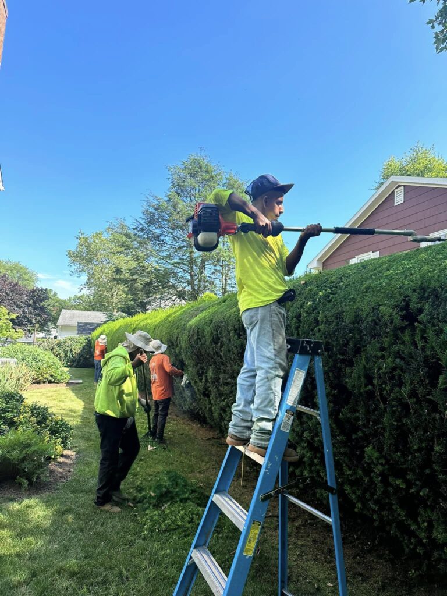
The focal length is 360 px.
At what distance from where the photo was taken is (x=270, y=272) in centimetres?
268

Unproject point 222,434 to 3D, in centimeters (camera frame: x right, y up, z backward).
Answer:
(-3, -260, -686)

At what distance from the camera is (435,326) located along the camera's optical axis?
2.36m

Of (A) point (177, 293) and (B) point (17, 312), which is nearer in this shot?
(A) point (177, 293)

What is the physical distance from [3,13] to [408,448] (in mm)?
17424

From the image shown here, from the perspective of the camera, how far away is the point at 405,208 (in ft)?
38.2

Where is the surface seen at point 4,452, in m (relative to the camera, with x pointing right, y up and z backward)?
(-2.83, -2.00, -4.65)

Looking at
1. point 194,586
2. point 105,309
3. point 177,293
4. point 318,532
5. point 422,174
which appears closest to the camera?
point 194,586

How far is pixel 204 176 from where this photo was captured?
30.8m

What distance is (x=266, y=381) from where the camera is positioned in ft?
7.73

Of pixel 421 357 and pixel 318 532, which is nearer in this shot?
pixel 421 357

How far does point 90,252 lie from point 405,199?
48859 mm

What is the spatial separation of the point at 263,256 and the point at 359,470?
1.95 meters

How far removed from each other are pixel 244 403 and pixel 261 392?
27 centimetres

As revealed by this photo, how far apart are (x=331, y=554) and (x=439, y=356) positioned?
7.60 feet

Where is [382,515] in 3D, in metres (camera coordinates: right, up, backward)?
(1.27, -1.75, -2.89)

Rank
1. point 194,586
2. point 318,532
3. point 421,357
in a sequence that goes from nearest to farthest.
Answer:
point 421,357
point 194,586
point 318,532

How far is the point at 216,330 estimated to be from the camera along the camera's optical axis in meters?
5.87

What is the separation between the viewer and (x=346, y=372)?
10.0ft

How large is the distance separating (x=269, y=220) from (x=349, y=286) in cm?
128

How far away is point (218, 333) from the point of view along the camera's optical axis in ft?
19.0

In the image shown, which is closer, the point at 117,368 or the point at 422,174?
the point at 117,368

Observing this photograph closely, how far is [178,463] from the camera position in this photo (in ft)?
19.3
